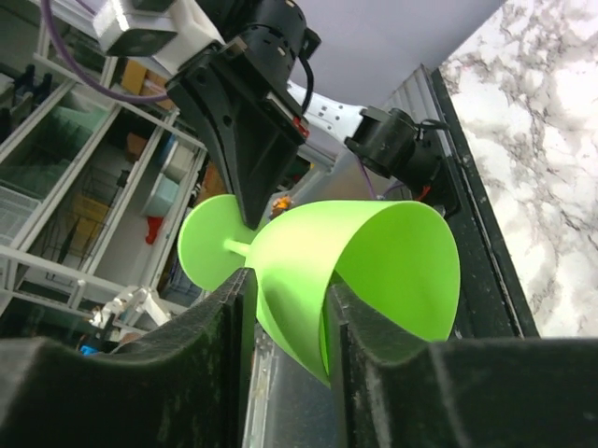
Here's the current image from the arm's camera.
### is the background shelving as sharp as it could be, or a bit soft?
The shelving in the background looks a bit soft and lacks fine detail.

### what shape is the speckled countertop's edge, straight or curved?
The edge of the countertop runs straight.

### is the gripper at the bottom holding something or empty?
holding something

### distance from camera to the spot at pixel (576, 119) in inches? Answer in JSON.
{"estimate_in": 16.2}

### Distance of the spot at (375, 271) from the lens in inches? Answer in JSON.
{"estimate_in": 7.6}

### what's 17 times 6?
102

